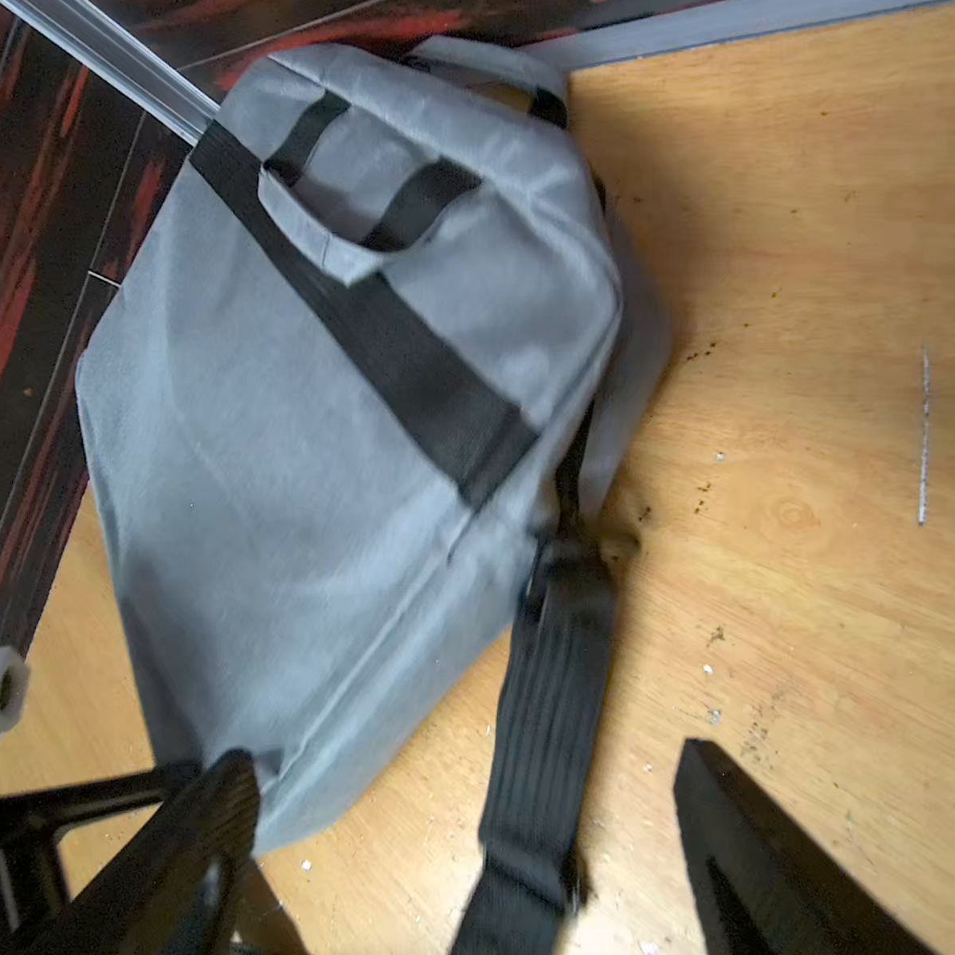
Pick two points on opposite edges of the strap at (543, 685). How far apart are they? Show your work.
Real size ≈ 3.6 cm
Edges: (506, 678), (603, 696)
Size in the image = √((603 - 506)² + (696 - 678)²) = 99 px
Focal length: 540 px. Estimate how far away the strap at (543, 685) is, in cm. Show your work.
Depth = focal length × real size / size in the image = 540 × 3.6 / 99 = 19.6 cm
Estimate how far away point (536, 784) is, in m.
0.203
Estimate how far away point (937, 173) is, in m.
0.183
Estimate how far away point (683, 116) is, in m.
0.243
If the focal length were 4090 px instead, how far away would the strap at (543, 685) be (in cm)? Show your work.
Depth = focal length × real size / size in the image = 4090 × 3.6 / 99 = 148.7 cm
